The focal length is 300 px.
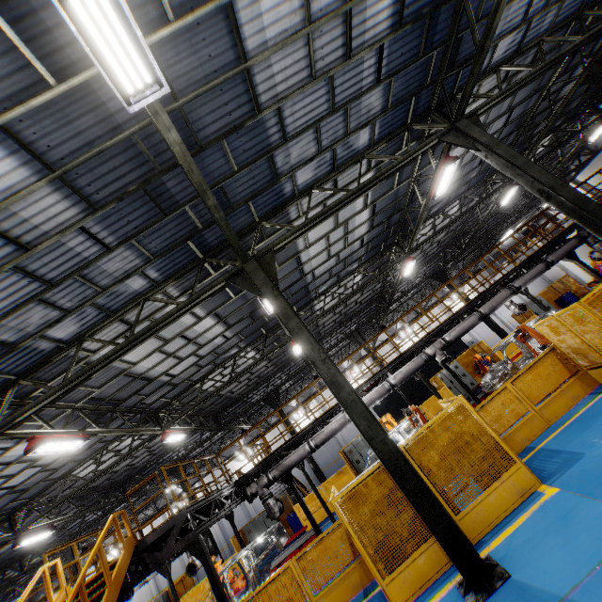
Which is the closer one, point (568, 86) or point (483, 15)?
point (483, 15)

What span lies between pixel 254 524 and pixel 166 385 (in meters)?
12.2

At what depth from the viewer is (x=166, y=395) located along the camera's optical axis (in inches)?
567

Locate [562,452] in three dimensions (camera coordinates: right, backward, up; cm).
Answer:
(607, -700, -353)

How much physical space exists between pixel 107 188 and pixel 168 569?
18009 millimetres

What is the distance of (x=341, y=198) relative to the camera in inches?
343

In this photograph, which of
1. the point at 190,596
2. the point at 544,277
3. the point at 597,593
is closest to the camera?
the point at 597,593

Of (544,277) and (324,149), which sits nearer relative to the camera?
(324,149)

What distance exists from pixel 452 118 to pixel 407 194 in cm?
405

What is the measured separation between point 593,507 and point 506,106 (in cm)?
1426

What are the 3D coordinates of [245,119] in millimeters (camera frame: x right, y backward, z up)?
(-1169, -6289, 3783)

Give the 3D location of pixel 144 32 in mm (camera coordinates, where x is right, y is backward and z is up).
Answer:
(-2289, -4398, 3924)

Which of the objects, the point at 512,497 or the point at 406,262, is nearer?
the point at 512,497

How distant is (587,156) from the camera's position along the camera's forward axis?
1042 inches

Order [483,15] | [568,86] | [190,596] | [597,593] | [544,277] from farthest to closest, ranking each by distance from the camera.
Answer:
[544,277] → [190,596] → [568,86] → [483,15] → [597,593]

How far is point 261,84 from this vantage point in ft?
19.5

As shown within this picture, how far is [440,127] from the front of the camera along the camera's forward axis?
9.31 meters

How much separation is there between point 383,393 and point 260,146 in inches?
394

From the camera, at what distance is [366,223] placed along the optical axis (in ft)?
42.9

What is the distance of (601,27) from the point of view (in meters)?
9.93

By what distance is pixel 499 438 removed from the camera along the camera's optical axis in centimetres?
689

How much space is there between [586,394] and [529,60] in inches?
458

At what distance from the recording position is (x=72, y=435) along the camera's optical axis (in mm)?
9430
